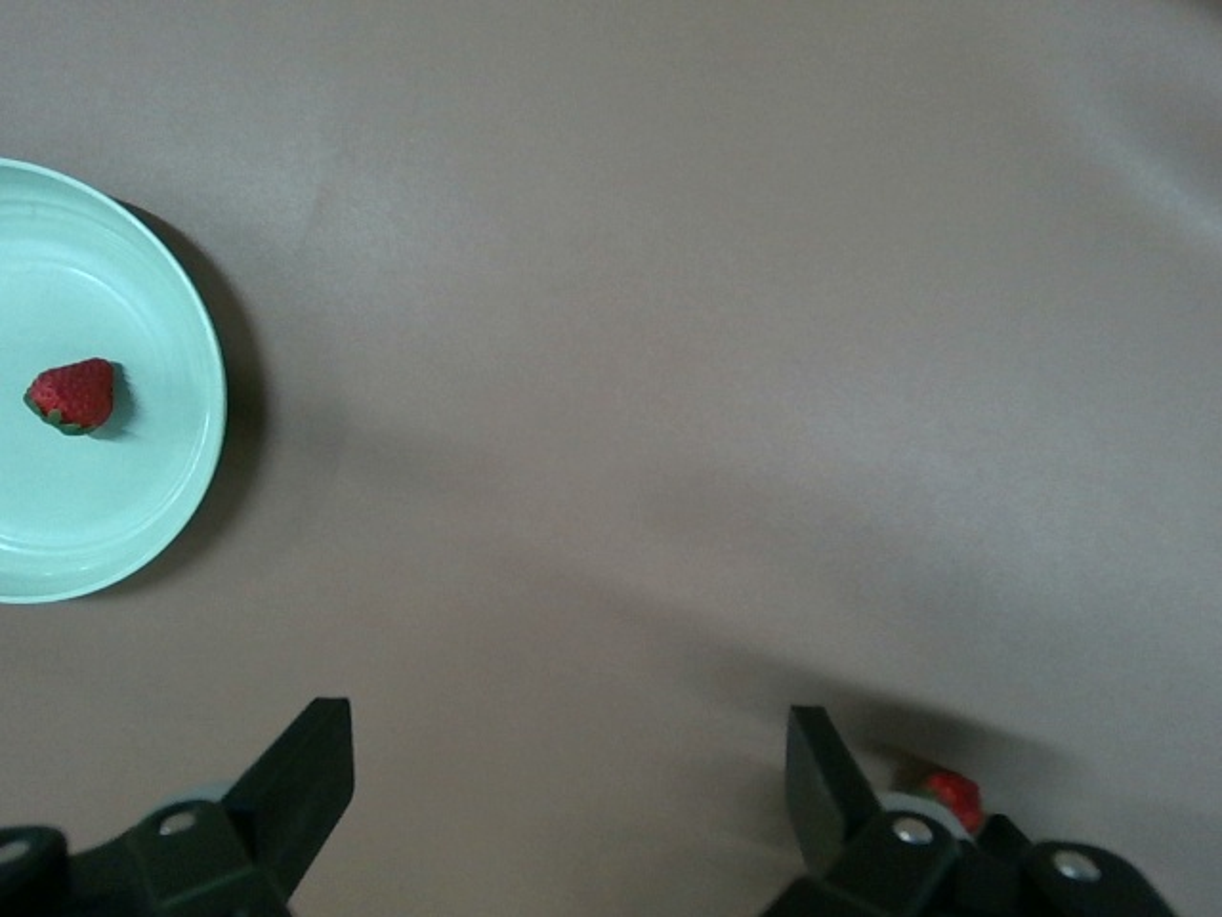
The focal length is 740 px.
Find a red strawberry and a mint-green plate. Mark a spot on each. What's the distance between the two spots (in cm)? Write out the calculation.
Red strawberry: at (69, 396), depth ≈ 32.9 cm
Mint-green plate: at (96, 505), depth ≈ 35.4 cm
Offset across the image ≈ 5.0 cm
Depth offset = 35.4 - 32.9 = 2.5 cm
Total distance = sqrt(offset across the image^2 + depth offset^2) = sqrt(5.0^2 + 2.5^2) = 5.6 cm
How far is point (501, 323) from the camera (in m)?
0.35
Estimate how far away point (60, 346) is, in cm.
34.7
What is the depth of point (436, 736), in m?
0.38
